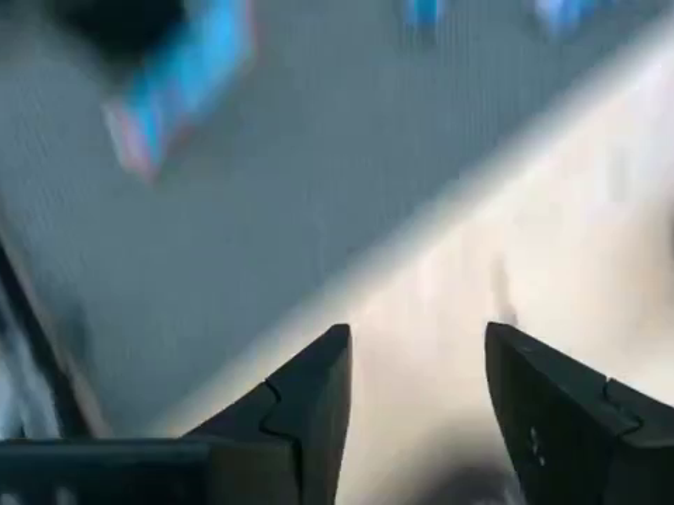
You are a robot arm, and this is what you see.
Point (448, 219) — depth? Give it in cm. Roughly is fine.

28 cm.

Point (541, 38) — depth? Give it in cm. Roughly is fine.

30 cm.

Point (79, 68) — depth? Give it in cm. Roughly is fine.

38 cm.

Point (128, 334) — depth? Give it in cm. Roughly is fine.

30 cm.

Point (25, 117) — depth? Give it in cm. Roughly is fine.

38 cm.

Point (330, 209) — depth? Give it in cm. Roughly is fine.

30 cm.

